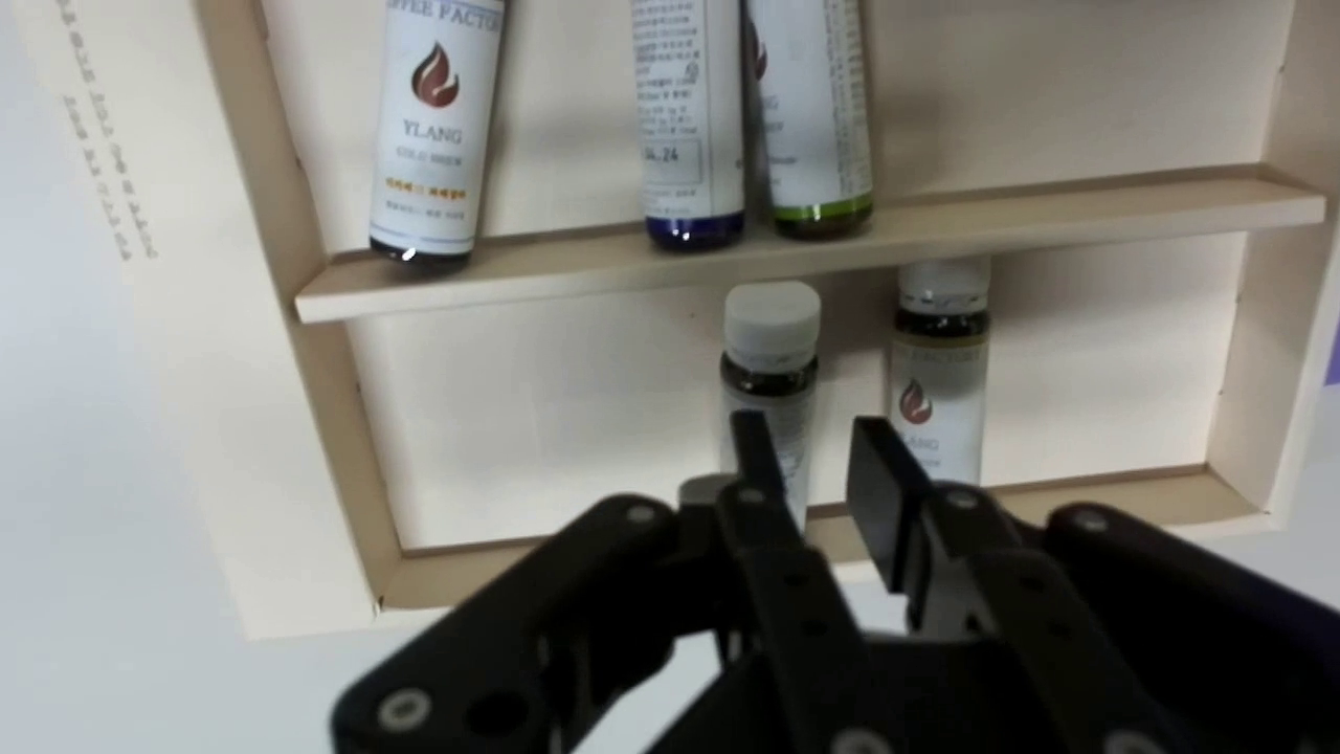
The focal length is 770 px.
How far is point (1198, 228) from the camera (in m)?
0.19
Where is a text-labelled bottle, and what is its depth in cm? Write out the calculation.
Position in the image: (444, 32)
Edge pixels: (379, 128), (486, 136)
Apparent span = sqrt((486 - 379)^2 + (136 - 128)^2) = 107 px
Real span ≈ 2.3 cm
Distance = focal length * real span / apparent span = 770 * 2.3 / 107 = 16.6 cm
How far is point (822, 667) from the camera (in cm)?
8.0
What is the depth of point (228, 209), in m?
0.17
